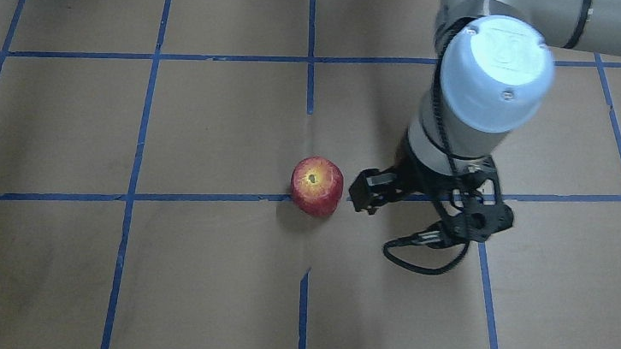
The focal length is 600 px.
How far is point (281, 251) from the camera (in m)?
0.81
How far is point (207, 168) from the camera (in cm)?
86.9
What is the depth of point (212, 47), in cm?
97.9
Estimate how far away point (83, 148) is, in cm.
87.4
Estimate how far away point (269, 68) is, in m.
0.96
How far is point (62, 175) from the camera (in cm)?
85.7
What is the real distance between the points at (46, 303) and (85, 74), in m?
0.35
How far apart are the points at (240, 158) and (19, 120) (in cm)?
34.4
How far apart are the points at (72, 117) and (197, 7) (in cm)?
27.1
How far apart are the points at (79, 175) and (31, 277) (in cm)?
14.9
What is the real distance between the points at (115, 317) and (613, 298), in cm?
65.6
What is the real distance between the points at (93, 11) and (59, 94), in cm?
16.2
